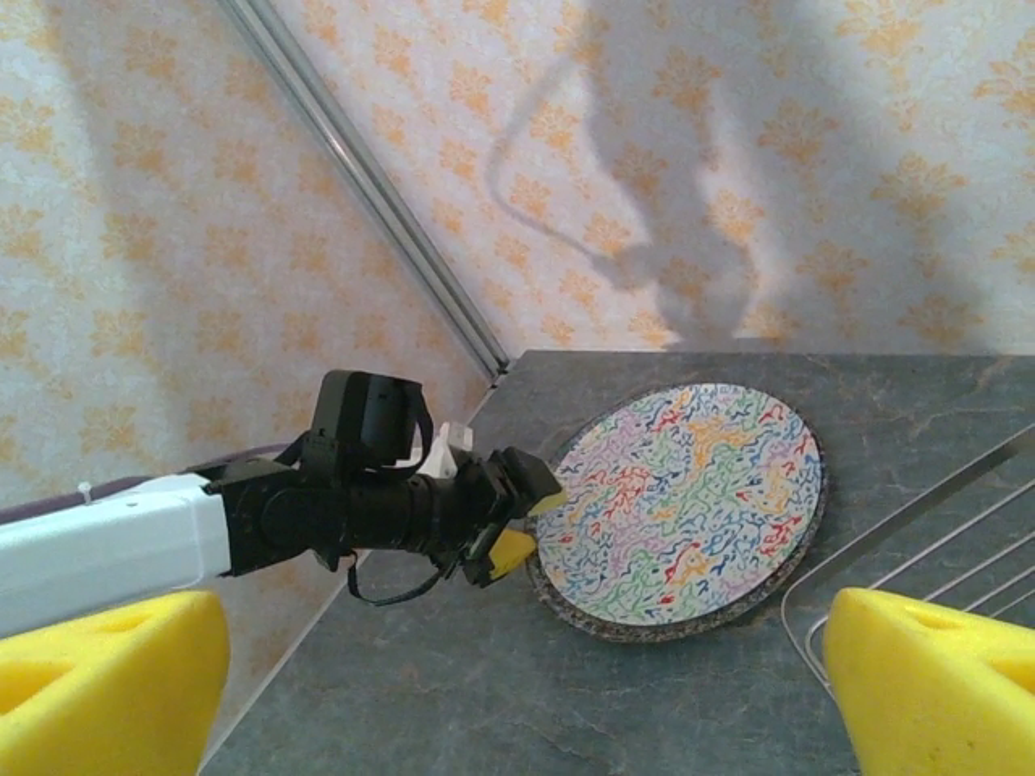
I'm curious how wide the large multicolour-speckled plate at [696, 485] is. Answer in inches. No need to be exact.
Maybe 10 in.
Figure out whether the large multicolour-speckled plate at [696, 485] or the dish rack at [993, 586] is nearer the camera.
It looks like the dish rack is nearer.
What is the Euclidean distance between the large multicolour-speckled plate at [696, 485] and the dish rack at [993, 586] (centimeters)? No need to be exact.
Straight line: 21 cm.
